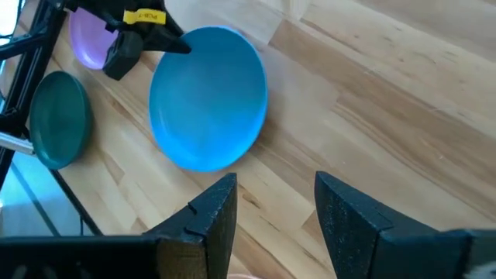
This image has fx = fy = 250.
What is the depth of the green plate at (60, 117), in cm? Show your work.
Real size ≈ 19.5 cm
Opposite edges: (57, 169), (64, 72)
Apparent size = √((64 - 57)² + (169 - 72)²) = 97 px
Depth = focal length · real size / apparent size = 250 · 19.5 / 97 = 50.3 cm
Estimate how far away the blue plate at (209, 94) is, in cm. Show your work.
Real size ≈ 19.7 cm
Opposite edges: (208, 26), (208, 170)
Apparent size = 170 - 26 = 144 px
Depth = focal length · real size / apparent size = 250 · 19.7 / 144 = 34.2 cm
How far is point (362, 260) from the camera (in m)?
0.068
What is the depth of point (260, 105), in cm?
32.5
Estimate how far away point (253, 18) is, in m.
0.345
